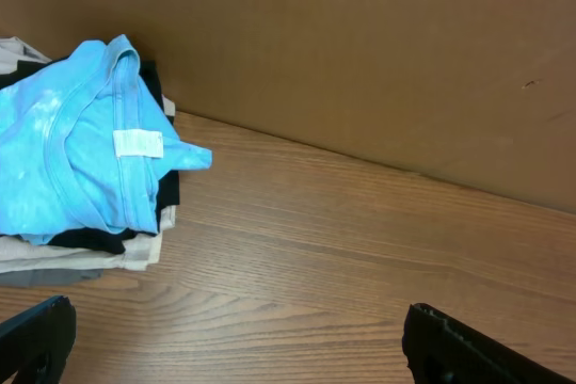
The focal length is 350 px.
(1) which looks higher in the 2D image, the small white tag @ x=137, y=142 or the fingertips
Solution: the small white tag @ x=137, y=142
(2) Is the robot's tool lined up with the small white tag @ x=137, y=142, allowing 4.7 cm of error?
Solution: no
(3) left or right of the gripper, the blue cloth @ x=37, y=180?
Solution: left
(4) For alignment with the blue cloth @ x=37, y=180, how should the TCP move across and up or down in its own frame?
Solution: 17.7 cm left / 5.0 cm down
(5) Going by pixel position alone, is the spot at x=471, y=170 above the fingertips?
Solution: yes
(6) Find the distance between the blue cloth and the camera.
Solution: 29.9 cm
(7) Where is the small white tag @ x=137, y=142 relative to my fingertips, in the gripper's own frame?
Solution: 10.1 cm left / 3.1 cm down / 25.1 cm forward
